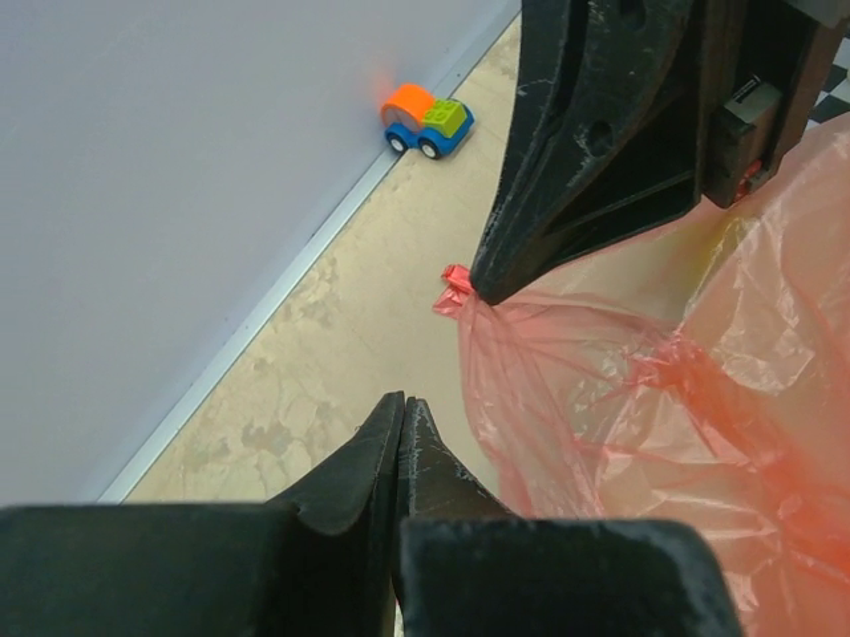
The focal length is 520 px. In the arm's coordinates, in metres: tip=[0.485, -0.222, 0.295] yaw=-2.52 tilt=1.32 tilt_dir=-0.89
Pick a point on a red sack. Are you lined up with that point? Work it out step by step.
Red sack: pixel (724, 339)
Going straight down, the gripper lands at: (498, 517)
Gap right in the image ≈ 0.100 m
Gap up in the image ≈ 0.027 m
Image right, in the arm's axes = (cos(yaw), sin(yaw)) = (cos(-2.52), sin(-2.52)) = (-0.813, -0.582)
Image up, in the arm's axes = (-sin(yaw), cos(yaw)) = (0.582, -0.813)
Move = gap right * image right + gap up * image up = 0.100 * (-0.813, -0.582) + 0.027 * (0.582, -0.813) = (-0.066, -0.080) m
Goal = tip + move = (0.485, -0.222) + (-0.066, -0.080) = (0.419, -0.302) m
Distance to move = sqrt((-0.066)^2 + (-0.080)^2) = 0.104 m
Lined up (within 0.02 m)? 0.104 >= 0.02, so no
